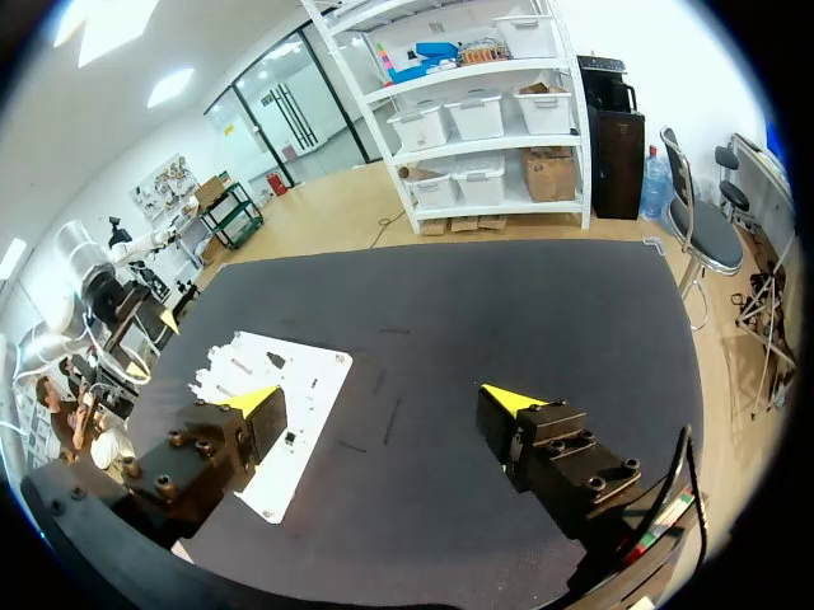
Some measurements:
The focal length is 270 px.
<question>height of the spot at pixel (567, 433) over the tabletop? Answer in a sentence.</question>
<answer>It's 7.2 inches up.</answer>
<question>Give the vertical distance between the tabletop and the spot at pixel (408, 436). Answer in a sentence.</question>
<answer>It's 0.0 inches up.</answer>
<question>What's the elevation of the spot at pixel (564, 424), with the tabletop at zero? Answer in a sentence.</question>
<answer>Its height is 7.4 inches.</answer>
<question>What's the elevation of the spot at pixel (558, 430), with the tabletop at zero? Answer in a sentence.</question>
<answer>It's 7.4 inches up.</answer>
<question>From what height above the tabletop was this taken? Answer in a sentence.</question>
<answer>It's 10.8 inches up.</answer>
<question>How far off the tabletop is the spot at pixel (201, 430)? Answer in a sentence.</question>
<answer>Its height is 9.2 inches.</answer>
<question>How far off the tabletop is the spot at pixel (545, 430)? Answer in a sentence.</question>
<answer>It's 7.5 inches up.</answer>
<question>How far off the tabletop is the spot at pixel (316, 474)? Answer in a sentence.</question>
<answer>Its height is 0.0 inches.</answer>
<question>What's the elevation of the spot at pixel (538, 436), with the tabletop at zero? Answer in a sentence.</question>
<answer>Its height is 7.5 inches.</answer>
